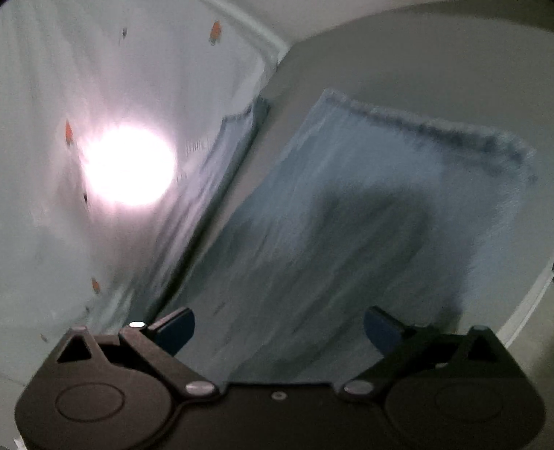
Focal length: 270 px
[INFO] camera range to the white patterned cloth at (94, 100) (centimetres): 56.0
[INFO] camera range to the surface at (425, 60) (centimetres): 22.6
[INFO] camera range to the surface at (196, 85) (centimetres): 63.4
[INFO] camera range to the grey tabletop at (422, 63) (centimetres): 22.9
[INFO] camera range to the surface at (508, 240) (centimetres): 10.8
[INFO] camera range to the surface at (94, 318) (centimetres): 85.3
